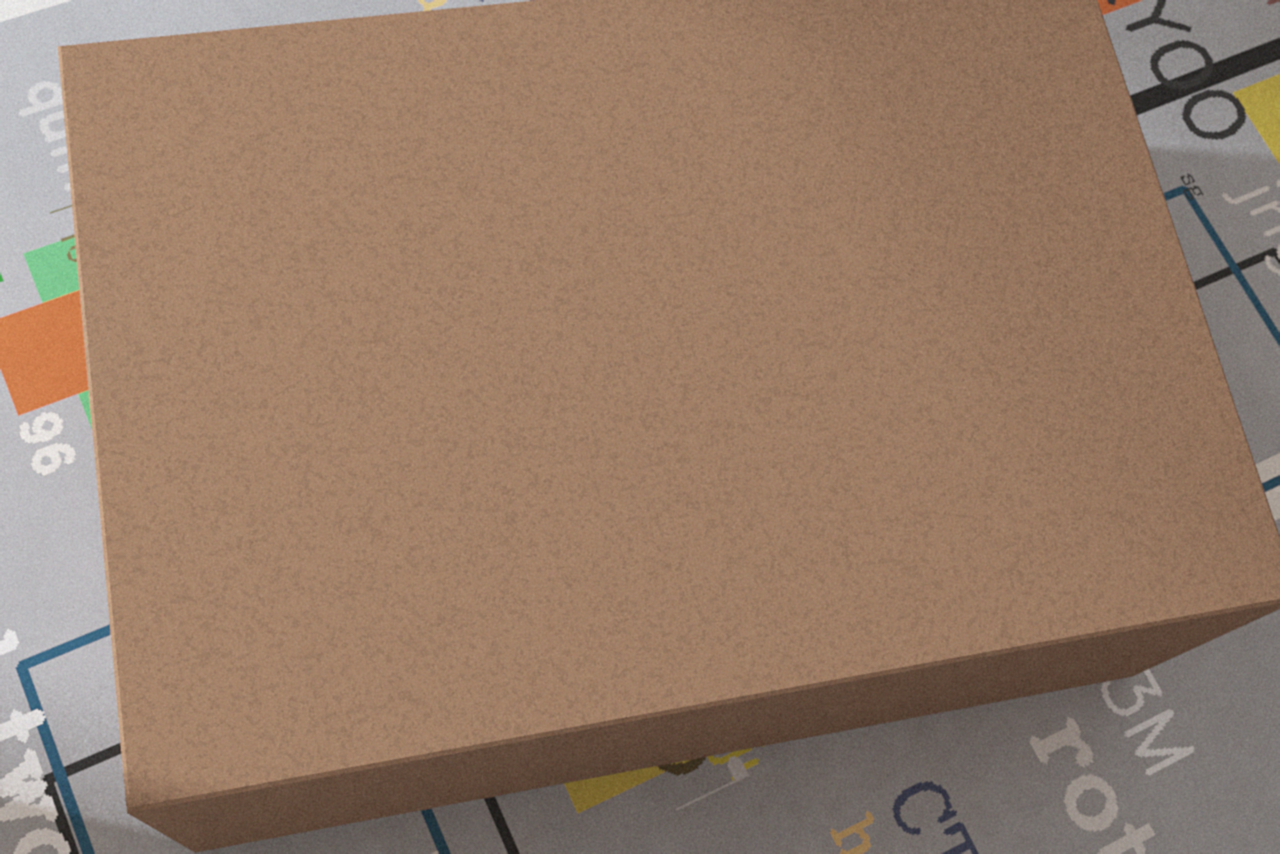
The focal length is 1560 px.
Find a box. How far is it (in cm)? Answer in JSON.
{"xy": [629, 392], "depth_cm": 31.6}
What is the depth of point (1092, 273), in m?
0.338
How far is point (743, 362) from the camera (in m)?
0.321
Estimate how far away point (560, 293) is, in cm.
32.1
